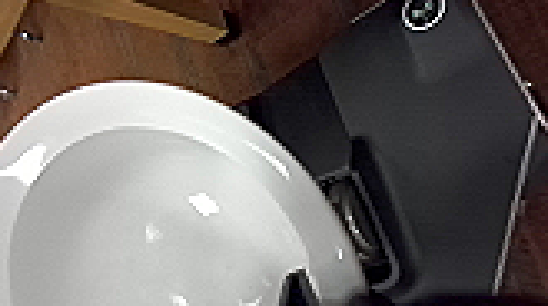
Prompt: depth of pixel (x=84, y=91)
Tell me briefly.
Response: 14.9cm, roughly.

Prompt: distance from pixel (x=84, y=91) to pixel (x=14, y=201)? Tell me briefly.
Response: 7.4cm

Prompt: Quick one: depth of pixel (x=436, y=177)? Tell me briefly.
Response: I'd estimate 41.4cm.

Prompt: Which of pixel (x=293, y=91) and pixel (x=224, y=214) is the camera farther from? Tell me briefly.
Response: Pixel (x=293, y=91) is the more distant one.

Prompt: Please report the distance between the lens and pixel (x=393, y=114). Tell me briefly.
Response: Close to 44.8cm.

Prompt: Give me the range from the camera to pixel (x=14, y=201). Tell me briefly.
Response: Roughly 16.2cm.

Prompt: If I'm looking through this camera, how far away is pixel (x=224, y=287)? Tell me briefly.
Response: I'd estimate 17.4cm.

